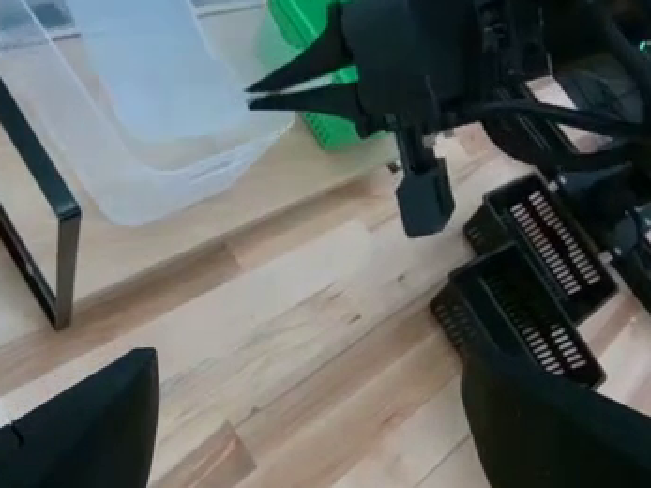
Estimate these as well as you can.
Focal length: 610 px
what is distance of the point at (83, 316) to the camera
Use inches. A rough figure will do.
16 inches
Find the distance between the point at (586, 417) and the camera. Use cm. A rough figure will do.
8 centimetres
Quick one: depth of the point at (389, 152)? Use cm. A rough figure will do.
60 centimetres
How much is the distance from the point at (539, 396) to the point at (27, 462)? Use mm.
66 millimetres
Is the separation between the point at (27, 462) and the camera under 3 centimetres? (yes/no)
no
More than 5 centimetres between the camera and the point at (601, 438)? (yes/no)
yes
